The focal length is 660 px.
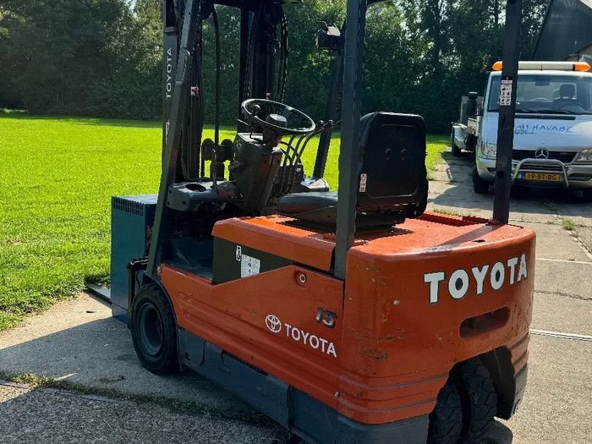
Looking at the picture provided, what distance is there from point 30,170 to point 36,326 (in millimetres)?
9638

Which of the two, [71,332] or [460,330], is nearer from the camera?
[460,330]

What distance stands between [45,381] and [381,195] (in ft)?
8.03

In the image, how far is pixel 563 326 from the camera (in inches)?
215

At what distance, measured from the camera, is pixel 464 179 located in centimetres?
1495

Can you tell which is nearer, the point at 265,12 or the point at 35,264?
the point at 265,12

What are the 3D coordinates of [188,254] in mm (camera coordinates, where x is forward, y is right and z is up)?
(4369, -702, -207)

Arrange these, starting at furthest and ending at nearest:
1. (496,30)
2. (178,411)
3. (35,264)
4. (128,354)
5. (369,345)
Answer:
(496,30) → (35,264) → (128,354) → (178,411) → (369,345)

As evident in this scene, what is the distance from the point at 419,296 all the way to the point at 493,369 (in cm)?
85

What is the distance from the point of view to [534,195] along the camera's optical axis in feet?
41.1

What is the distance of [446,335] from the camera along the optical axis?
9.56 ft

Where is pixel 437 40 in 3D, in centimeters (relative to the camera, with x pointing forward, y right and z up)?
(4248, 930, 1192)

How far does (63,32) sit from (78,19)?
140cm

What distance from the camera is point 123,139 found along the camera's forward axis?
934 inches

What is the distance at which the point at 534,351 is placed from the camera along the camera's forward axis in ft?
16.1

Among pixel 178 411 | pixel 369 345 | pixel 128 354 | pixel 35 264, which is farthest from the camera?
pixel 35 264

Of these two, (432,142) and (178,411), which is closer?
(178,411)

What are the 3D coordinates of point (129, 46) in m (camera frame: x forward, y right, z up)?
(45.17, -11.39, 12.08)

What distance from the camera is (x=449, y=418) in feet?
10.4

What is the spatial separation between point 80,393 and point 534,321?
3.62 m

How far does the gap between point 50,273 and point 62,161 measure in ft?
33.8

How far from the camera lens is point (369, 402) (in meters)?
2.79

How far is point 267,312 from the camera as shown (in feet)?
10.8
